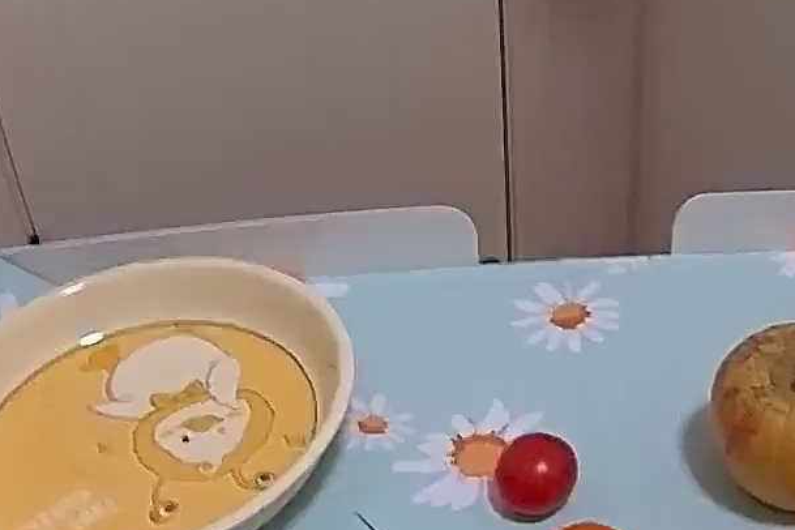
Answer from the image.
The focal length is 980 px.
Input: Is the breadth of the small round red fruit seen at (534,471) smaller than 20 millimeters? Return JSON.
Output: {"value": false}
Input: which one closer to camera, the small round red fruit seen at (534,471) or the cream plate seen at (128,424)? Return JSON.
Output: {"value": "small round red fruit"}
